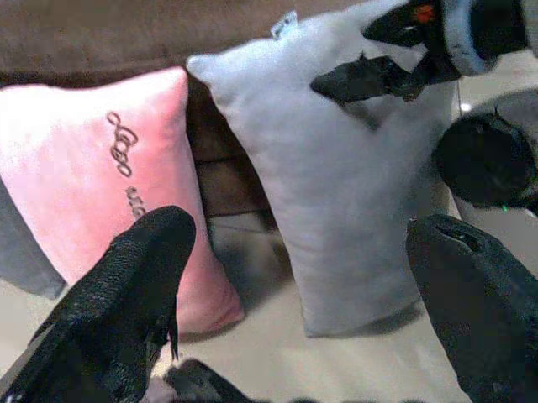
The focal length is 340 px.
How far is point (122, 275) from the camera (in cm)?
6.5
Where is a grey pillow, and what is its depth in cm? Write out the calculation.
Pixel: (345, 174)
Endpoints: (268, 196), (450, 114)
Span in the image = sqrt((450 - 268)^2 + (196 - 114)^2) = 200 px
Actual span: about 19.3 cm
Depth = focal length * actual span / span in the image = 340 * 19.3 / 200 = 32.8 cm
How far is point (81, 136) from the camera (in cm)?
32.9
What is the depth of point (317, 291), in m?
0.440
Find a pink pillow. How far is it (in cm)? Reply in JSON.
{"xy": [92, 159], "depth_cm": 33.4}
